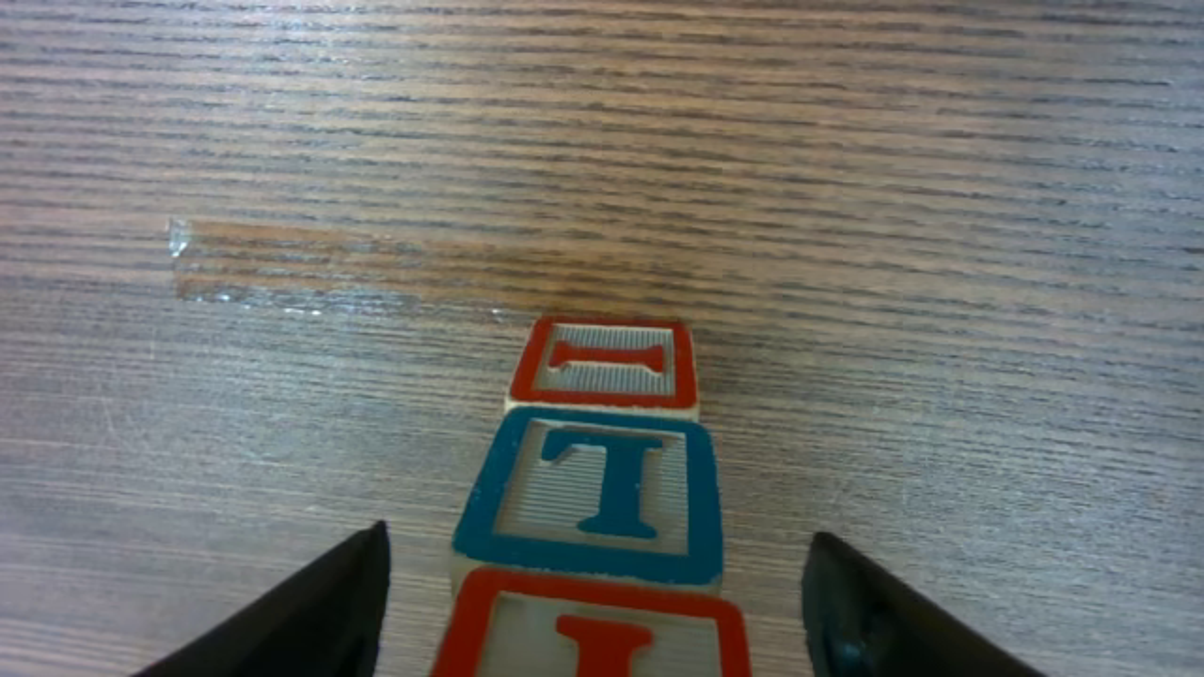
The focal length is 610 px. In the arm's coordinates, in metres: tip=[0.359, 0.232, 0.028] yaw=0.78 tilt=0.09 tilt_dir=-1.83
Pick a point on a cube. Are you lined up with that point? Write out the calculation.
Cube: at (550, 627)
Where the gripper would land: (610, 418)
Gap right in the image ≈ -0.002 m
Gap up in the image ≈ 0.022 m (as if seen from straight overhead; perspective puts the point's pixel below the landing spot)
Image right, in the arm's axes = (cos(yaw), sin(yaw)) = (cos(0.78), sin(0.78)) = (0.711, 0.703)
Image up, in the arm's axes = (-sin(yaw), cos(yaw)) = (-0.703, 0.711)
Move = gap right * image right + gap up * image up = -0.002 * (0.711, 0.703) + 0.022 * (-0.703, 0.711) = (-0.017, 0.014) m
New position = tip + move = (0.359, 0.232) + (-0.017, 0.014) = (0.342, 0.246) m
Distance to move = sqrt((-0.017)^2 + 0.014^2) = 0.022 m
Lined up (within 0.02 m)? 0.022 >= 0.02, so no
